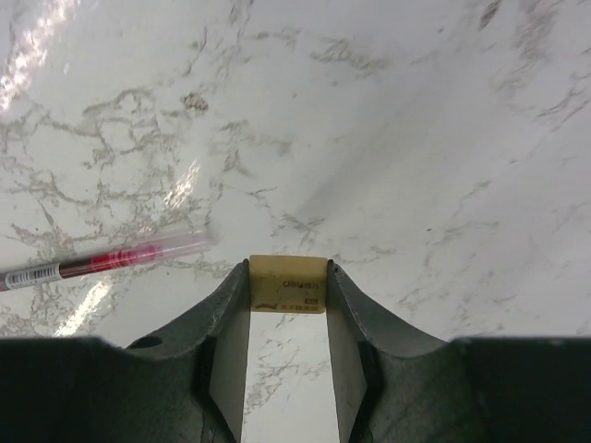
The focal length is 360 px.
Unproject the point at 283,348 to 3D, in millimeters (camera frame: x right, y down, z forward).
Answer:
(-7, 89, 254)

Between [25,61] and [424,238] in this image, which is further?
[424,238]

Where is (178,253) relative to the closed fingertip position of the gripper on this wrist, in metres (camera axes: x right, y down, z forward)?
(-0.063, -0.003, 0.054)

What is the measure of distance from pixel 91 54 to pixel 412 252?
0.21 metres

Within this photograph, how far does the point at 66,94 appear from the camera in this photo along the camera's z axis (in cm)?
16.8

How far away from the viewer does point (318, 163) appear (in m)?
0.20

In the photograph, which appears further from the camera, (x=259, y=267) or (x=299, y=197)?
(x=299, y=197)

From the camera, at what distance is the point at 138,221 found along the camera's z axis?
199 millimetres

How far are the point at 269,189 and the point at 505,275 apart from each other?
179 mm

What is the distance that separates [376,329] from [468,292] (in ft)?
0.67

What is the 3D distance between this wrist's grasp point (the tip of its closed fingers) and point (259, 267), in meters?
0.01

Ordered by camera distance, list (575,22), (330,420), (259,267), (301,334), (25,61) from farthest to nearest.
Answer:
1. (330,420)
2. (301,334)
3. (575,22)
4. (25,61)
5. (259,267)

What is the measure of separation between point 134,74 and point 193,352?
0.15 m

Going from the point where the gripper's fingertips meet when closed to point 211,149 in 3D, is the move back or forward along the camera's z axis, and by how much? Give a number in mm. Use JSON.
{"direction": "forward", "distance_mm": 38}

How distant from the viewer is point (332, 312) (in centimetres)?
12.4

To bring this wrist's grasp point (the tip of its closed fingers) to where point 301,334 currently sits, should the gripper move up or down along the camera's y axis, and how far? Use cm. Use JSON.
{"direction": "down", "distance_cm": 5.7}

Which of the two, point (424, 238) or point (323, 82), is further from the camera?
point (424, 238)

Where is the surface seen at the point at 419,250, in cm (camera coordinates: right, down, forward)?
(8.1, 1.8, 23.2)

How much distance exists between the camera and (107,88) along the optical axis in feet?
0.55

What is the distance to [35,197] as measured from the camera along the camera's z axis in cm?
18.7

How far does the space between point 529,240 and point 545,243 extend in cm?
1.3

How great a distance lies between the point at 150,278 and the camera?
0.710ft

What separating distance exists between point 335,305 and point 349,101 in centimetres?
11.3

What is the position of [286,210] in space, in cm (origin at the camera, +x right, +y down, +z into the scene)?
(-0.4, -0.7, 20.8)

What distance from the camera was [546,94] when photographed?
19.8 centimetres

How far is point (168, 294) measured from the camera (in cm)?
22.3

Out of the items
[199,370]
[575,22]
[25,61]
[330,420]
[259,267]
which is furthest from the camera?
[330,420]
